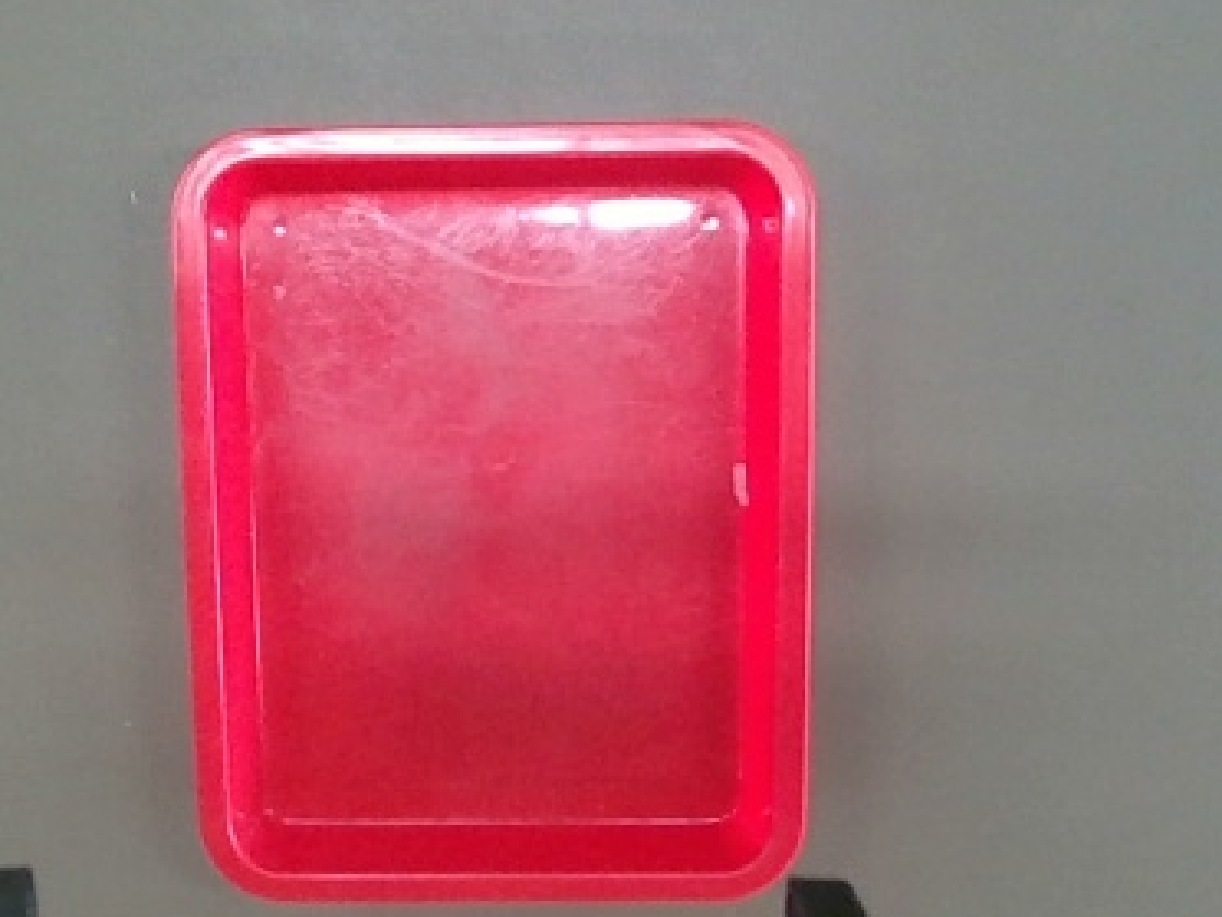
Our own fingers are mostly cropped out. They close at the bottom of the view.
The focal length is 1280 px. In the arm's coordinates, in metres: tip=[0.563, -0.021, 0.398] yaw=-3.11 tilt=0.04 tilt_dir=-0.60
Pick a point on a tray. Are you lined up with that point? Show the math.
Tray: at (484, 537)
Spot straight below the gripper: (507, 496)
Offset right in the image ≈ -0.011 m
Offset up in the image ≈ -0.019 m
Image right, in the arm's axes = (cos(yaw), sin(yaw)) = (cos(-3.11), sin(-3.11)) = (-1.000, -0.032)
Image up, in the arm's axes = (-sin(yaw), cos(yaw)) = (0.032, -1.000)
Move = offset right × image right + offset up × image up = -0.011 × (-1.000, -0.032) + (-0.019) × (0.032, -1.000) = (0.010, 0.019) m
Target = tip + move = (0.563, -0.021) + (0.010, 0.019) = (0.573, -0.002) m
Length of the move = √(0.010² + 0.019²) = 0.021 m
Lined up (within 0.02 m)? 0.021 ≥ 0.02, so no
